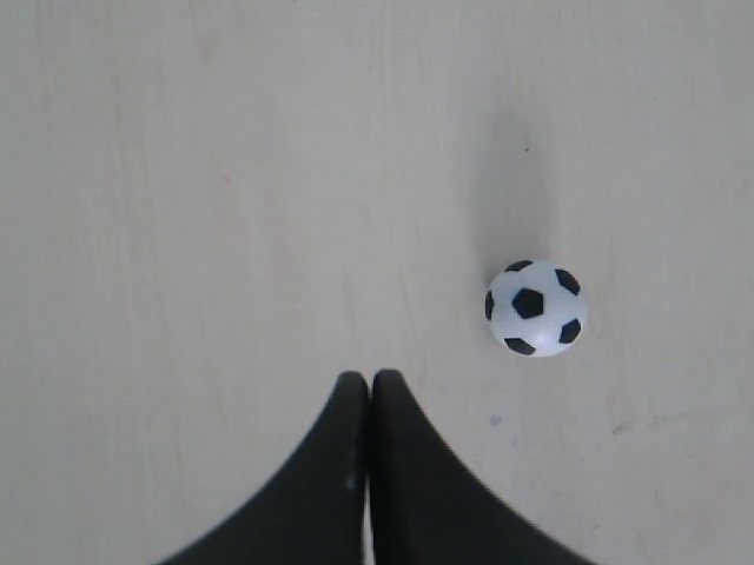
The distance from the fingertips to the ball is 10 cm.
